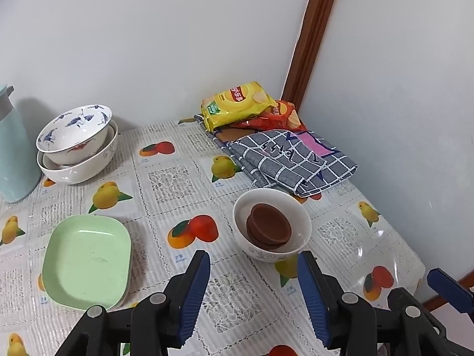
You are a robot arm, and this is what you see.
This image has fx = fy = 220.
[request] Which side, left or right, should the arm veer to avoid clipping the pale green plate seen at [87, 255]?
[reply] right
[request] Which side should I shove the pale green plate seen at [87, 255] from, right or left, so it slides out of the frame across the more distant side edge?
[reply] left
